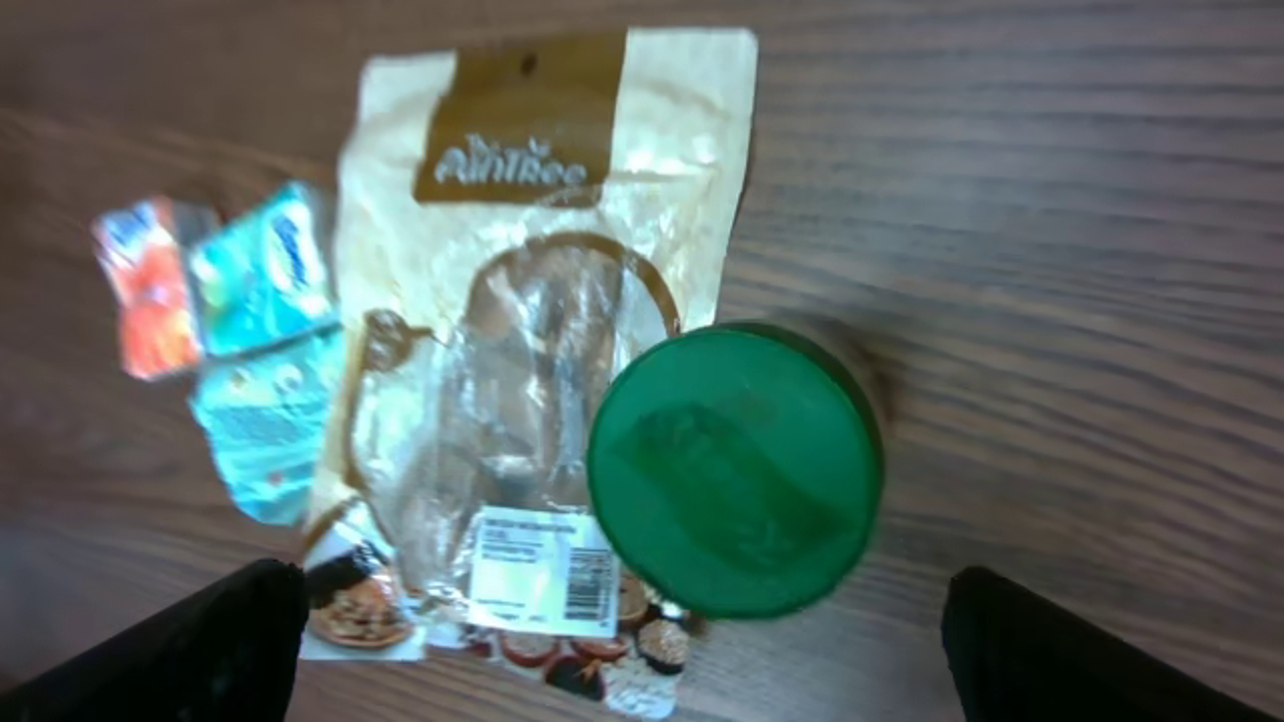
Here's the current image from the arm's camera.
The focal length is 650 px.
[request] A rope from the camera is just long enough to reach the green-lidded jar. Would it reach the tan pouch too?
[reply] no
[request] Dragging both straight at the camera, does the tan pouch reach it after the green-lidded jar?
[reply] yes
